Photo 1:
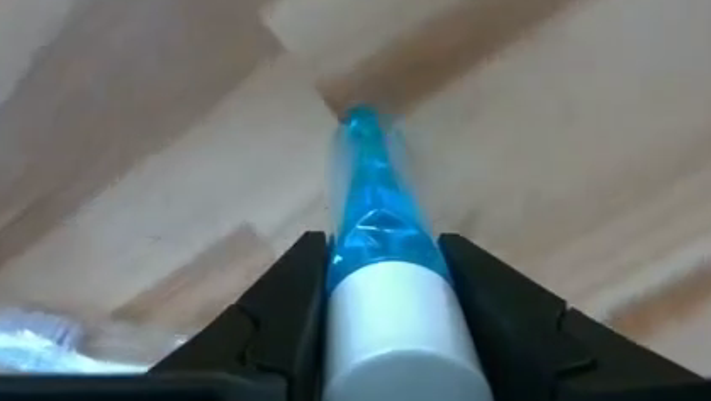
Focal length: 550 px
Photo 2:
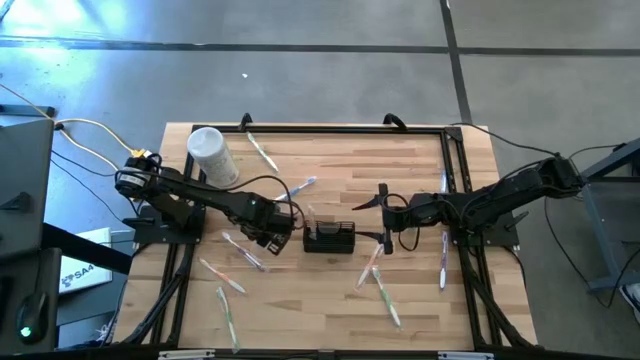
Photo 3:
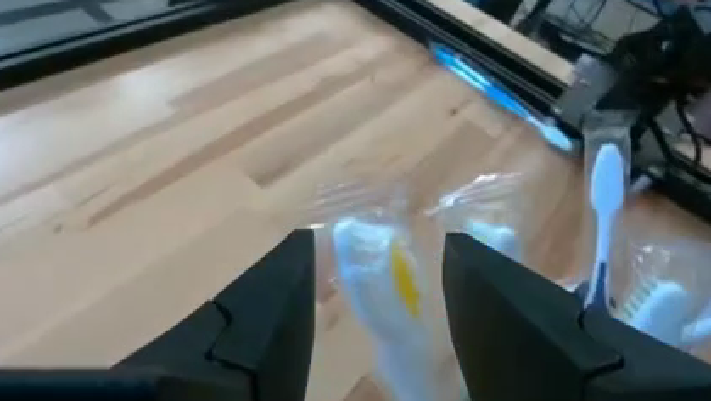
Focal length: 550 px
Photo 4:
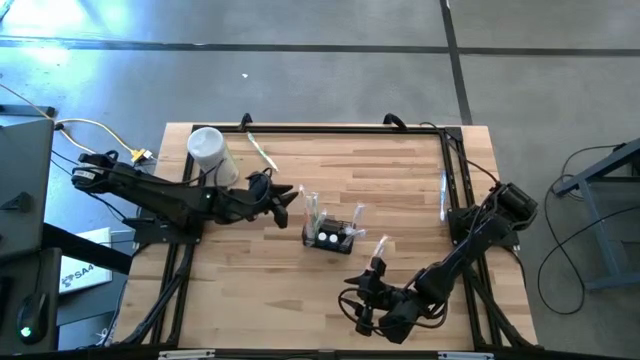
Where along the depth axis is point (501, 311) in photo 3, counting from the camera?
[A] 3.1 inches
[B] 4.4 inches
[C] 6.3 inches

A

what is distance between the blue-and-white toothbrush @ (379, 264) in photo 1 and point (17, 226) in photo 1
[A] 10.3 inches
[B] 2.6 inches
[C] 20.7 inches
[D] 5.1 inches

D

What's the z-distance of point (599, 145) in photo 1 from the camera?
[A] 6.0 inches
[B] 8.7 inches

A

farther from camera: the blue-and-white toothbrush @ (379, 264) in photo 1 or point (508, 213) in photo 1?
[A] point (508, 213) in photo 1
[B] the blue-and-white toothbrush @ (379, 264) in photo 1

A

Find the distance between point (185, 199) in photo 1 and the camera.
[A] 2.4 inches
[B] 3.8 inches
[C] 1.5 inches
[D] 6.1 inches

D

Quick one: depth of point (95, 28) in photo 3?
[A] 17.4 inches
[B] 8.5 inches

A

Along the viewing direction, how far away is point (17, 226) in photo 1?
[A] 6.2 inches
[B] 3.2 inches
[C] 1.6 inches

A

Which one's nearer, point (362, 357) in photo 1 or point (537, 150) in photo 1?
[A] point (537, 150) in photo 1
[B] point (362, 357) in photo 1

B

